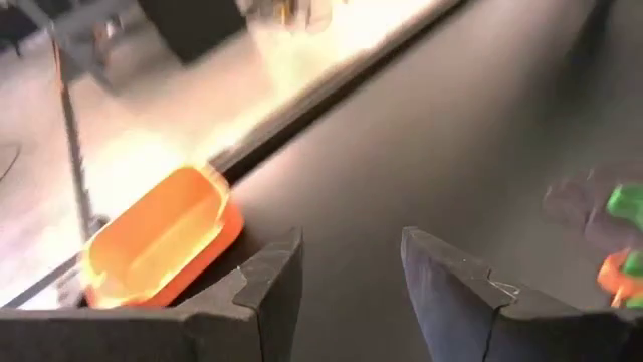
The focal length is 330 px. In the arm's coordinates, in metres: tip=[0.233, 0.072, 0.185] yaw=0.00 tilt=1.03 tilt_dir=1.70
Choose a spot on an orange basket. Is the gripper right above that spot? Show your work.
Orange basket: pixel (151, 251)
Spot straight below the gripper: (391, 354)
Offset right in the picture ≈ -0.264 m
Offset up in the picture ≈ 0.121 m
Picture right, in the arm's axes = (cos(yaw), sin(yaw)) = (cos(0.00), sin(0.00)) = (1.000, 0.000)
Picture up, in the arm's axes = (-sin(yaw), cos(yaw)) = (0.000, 1.000)
Move = offset right × picture right + offset up × picture up = -0.264 × (1.000, 0.000) + 0.121 × (0.000, 1.000) = (-0.264, 0.121) m
Target = tip + move = (0.233, 0.072) + (-0.264, 0.121) = (-0.031, 0.193) m
Length of the move = √((-0.264)² + 0.121²) = 0.290 m
Lined up (within 0.02 m)? 0.290 ≥ 0.02, so no
